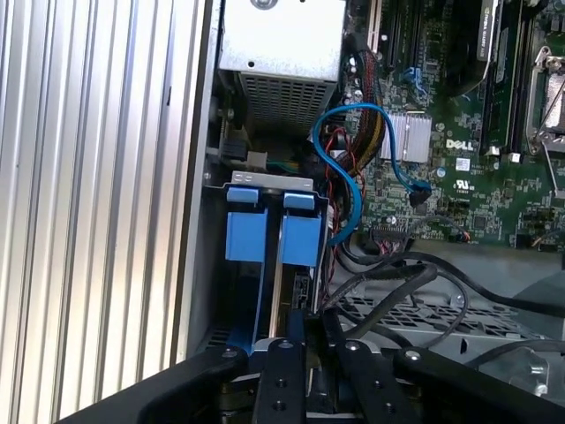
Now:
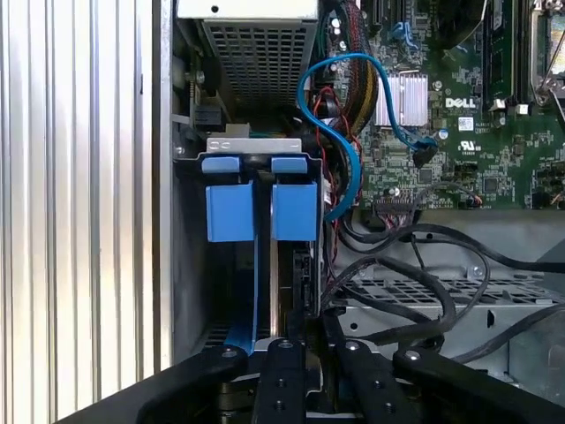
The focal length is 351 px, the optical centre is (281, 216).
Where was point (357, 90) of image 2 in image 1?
[366, 131]
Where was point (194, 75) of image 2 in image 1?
[226, 113]
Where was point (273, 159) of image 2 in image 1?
[286, 194]
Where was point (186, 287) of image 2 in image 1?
[199, 294]
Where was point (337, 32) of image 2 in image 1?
[354, 70]
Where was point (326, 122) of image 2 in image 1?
[335, 155]
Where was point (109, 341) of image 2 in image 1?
[116, 330]
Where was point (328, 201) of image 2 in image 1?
[331, 226]
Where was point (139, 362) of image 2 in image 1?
[141, 352]
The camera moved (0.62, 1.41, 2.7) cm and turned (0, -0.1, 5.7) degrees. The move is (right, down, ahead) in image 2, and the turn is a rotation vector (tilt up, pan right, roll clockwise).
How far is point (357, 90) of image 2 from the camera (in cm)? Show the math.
In image 1: (366, 131)
Lens distortion: small
Corrected for the turn = (366, 131) rotated by (0, 0.1, -5.7) degrees = (358, 123)
Disparity in y = 123 − 90 = 33 px
Pixels from centre = 123 − 216 = -93 px
Depth = (focal length × move down − pixels from centre × move ahead) ÷ disparity = (351 × 1.41 − (-93) × 2.7) ÷ 33 = (494.91 − (-251.1)) ÷ 33 = 746.01 ÷ 33 = 22.6 cm
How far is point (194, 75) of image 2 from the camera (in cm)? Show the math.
In image 1: (226, 113)
Lens distortion: small
Corrected for the turn = (226, 113) rotated by (0, 0.1, -5.7) degrees = (217, 119)
Disparity in y = 119 − 75 = 44 px
Pixels from centre = 119 − 216 = -97 px
Depth = (focal length × move down − pixels from centre × move ahead) ÷ disparity = (351 × 1.41 − (-97) × 2.7) ÷ 44 = (494.91 − (-261.9)) ÷ 44 = 756.81 ÷ 44 = 17.2 cm
